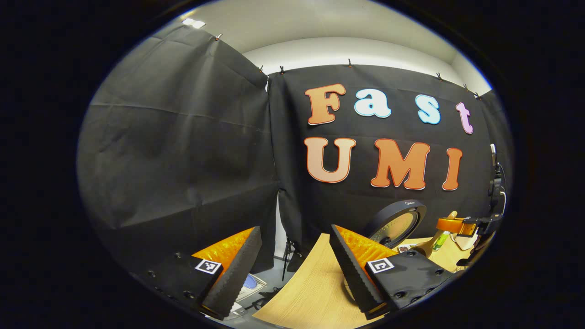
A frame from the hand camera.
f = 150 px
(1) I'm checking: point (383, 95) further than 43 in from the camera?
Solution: No.
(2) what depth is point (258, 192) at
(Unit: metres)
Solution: About 0.854 m.
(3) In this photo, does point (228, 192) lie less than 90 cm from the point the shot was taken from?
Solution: Yes.
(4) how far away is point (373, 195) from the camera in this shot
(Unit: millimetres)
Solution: About 784 mm.
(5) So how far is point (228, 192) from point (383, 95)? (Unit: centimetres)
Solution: About 108.8 cm.
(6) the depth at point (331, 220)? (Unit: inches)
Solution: About 37.6 in.
